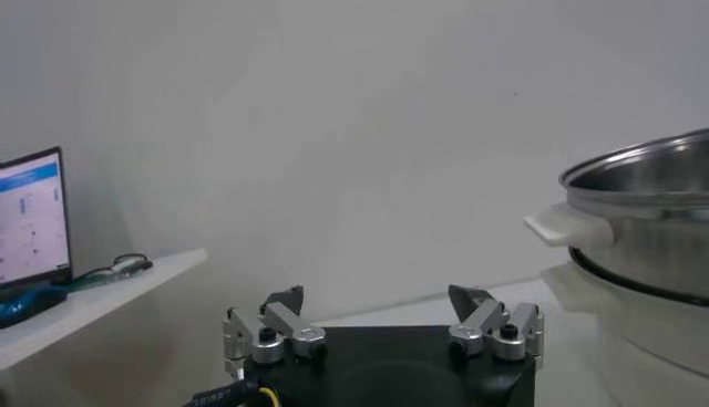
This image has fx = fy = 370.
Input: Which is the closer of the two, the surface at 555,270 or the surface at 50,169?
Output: The surface at 555,270 is closest.
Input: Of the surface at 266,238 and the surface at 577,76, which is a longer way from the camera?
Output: The more distant is the surface at 266,238.
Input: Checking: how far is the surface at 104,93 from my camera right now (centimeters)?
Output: The camera is 69.5 centimetres from the surface at 104,93.
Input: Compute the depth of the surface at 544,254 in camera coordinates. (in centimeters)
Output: Around 64.6 centimetres.
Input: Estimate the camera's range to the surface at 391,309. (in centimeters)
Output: That's 68.4 centimetres.
